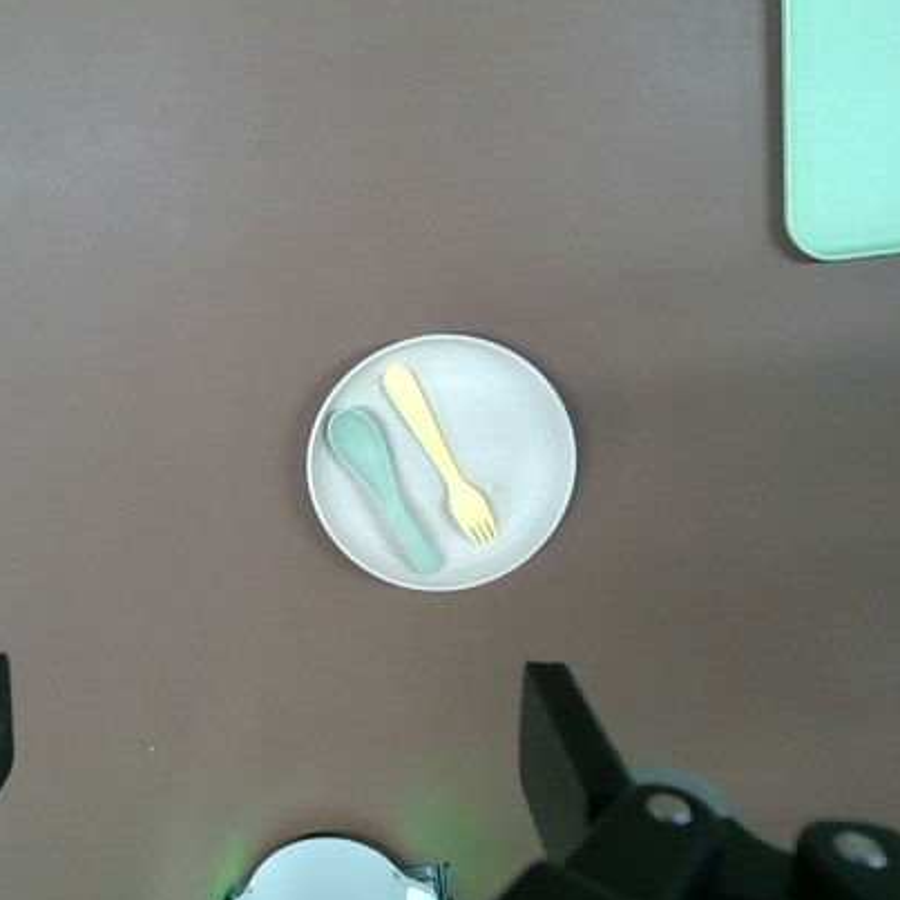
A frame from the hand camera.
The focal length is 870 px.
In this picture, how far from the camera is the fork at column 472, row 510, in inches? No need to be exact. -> Its depth is about 26 in.
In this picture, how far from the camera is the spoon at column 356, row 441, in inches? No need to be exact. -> Its depth is about 26 in.
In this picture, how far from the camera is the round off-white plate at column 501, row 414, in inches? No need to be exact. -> Its depth is about 26 in.
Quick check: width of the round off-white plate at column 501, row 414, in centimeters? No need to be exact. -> My estimate is 20 cm.
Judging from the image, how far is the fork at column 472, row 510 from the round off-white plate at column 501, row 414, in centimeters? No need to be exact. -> It comes to 8 cm.
